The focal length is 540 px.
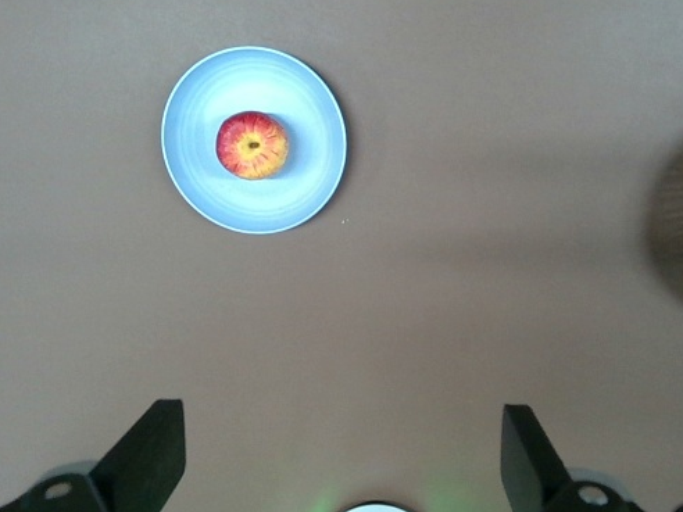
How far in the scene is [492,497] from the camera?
2.328 ft

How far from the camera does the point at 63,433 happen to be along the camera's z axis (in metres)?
0.736

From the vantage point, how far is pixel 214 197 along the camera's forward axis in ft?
1.989

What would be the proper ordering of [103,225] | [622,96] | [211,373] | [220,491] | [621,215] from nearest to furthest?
[622,96], [621,215], [103,225], [211,373], [220,491]

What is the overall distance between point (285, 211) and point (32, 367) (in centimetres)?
39.3

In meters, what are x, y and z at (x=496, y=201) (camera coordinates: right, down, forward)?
(0.174, -0.061, 0.593)

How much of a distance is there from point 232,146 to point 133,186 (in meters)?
0.160

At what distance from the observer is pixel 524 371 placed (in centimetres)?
65.2

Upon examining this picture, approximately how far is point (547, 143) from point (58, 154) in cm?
54.6

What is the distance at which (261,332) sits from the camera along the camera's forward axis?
2.188 feet

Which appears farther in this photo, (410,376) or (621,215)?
(410,376)

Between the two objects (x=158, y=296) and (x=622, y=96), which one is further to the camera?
(x=158, y=296)

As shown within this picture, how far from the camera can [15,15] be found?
1.899 feet

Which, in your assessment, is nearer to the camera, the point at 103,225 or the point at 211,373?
the point at 103,225

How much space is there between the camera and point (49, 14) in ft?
1.887

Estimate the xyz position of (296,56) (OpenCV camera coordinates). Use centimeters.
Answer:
(-4.8, -21.2, 56.6)

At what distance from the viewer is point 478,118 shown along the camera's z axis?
0.567 meters

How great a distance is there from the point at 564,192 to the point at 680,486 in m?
0.431

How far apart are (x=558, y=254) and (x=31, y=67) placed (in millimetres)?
621

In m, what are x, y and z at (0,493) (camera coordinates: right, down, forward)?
(-0.461, 0.321, 0.774)

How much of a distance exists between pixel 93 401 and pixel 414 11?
0.614 m

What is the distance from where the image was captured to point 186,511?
0.758 metres

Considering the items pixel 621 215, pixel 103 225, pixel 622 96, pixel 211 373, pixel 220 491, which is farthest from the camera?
pixel 220 491
